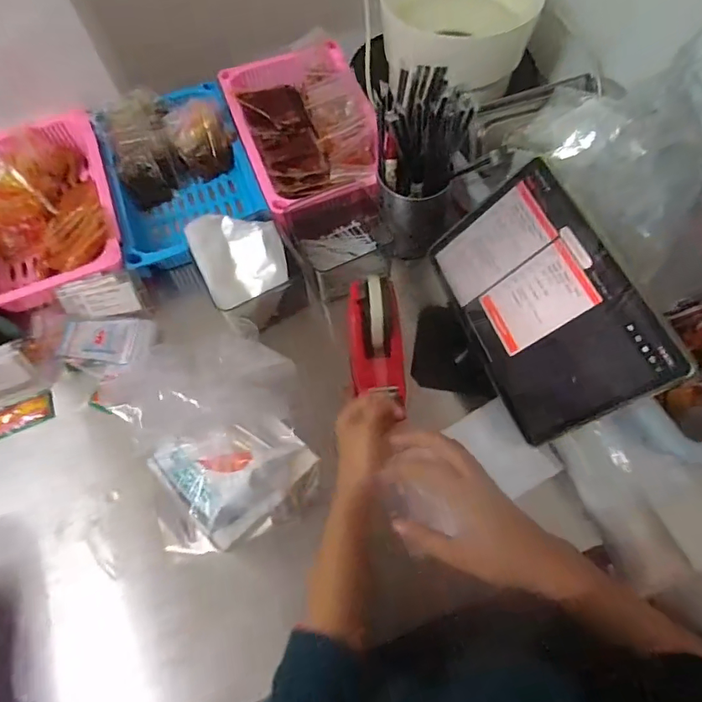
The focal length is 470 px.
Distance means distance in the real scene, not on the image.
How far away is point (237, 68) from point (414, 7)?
286mm

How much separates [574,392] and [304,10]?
708 mm

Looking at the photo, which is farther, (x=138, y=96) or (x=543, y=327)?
(x=138, y=96)

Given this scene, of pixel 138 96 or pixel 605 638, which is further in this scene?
pixel 138 96

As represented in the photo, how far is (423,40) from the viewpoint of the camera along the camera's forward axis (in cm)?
64.4

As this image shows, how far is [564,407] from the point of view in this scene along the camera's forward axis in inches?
18.06

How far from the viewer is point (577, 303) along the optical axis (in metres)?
0.444

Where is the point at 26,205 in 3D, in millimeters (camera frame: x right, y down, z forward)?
(-457, -206, 653)

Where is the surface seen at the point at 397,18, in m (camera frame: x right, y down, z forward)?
(0.065, -0.472, 0.644)

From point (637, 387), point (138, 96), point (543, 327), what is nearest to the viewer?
point (637, 387)

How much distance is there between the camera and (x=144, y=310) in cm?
59.9

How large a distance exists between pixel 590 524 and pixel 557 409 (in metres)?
0.147

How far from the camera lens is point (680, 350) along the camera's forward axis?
387 millimetres

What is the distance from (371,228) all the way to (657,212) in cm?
34.4

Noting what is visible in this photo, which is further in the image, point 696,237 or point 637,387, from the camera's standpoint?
point 696,237

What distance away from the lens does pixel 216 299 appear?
0.565 m

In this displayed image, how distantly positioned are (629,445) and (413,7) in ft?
2.071

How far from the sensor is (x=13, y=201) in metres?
0.651

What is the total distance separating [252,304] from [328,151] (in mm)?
255

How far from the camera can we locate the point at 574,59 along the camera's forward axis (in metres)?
0.716

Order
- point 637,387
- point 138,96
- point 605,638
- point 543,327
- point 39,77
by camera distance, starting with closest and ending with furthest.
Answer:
point 605,638, point 637,387, point 543,327, point 39,77, point 138,96

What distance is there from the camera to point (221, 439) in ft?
1.325

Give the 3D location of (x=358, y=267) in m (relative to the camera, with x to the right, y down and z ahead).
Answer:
(0.010, -0.115, 0.637)
